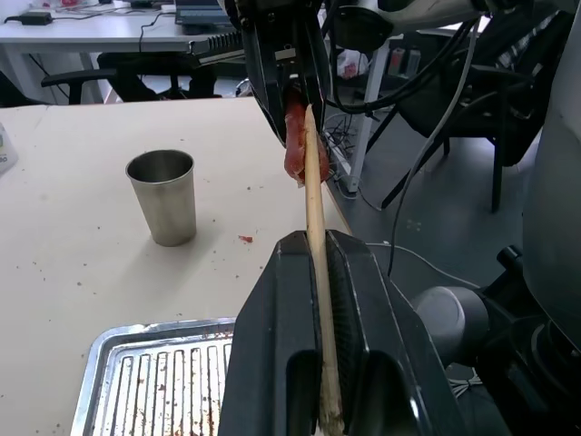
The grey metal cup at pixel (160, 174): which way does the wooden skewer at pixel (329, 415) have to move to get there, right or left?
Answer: left
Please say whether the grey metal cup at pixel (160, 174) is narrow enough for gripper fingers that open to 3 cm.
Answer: no
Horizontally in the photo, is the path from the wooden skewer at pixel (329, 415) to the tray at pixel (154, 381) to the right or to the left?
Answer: left
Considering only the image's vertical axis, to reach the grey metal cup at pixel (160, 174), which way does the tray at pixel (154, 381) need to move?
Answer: up
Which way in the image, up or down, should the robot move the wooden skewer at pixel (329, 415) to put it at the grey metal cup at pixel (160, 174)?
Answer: up
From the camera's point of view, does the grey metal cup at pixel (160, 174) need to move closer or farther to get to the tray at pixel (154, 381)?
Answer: closer
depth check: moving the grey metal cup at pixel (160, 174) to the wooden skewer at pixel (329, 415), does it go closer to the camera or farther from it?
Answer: closer
